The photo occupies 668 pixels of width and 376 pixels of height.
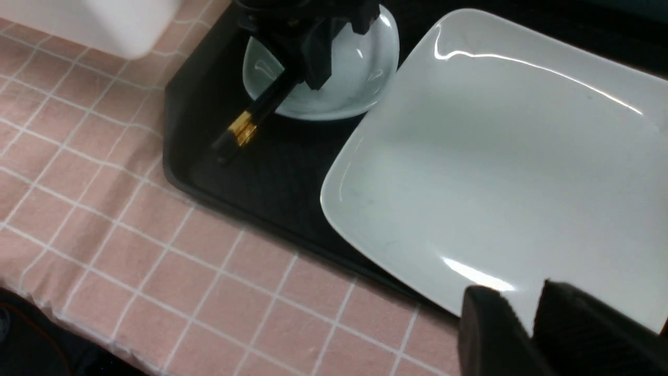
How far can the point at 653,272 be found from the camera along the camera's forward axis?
32.3cm

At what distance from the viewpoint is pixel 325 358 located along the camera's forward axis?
0.327 meters

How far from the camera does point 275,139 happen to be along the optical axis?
1.299 feet

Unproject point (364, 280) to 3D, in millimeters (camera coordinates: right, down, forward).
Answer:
(15, 61, 345)

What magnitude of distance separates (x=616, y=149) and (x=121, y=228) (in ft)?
1.270

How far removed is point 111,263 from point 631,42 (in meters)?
0.466

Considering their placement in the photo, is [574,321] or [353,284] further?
[353,284]

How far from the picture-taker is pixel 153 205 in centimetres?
38.2

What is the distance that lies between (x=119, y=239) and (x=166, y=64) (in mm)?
168

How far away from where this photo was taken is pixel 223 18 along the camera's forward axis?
0.418m

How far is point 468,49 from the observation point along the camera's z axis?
0.401 m

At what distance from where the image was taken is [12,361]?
1096 millimetres

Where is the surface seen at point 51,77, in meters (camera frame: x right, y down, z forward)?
(-0.273, -0.112, 0.444)

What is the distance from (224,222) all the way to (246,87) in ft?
0.374

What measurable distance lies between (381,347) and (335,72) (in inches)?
9.18

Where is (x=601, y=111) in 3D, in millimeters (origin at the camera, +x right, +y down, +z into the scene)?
(203, -67, 373)

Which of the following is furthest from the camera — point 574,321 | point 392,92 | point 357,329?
point 392,92

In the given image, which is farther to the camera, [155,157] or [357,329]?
[155,157]

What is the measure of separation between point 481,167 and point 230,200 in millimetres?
199

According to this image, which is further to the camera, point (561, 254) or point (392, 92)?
point (392, 92)

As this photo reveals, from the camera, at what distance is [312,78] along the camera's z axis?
34.4 cm

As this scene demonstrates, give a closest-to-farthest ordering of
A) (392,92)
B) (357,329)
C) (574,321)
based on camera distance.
(574,321), (357,329), (392,92)

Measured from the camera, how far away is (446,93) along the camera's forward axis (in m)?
0.392
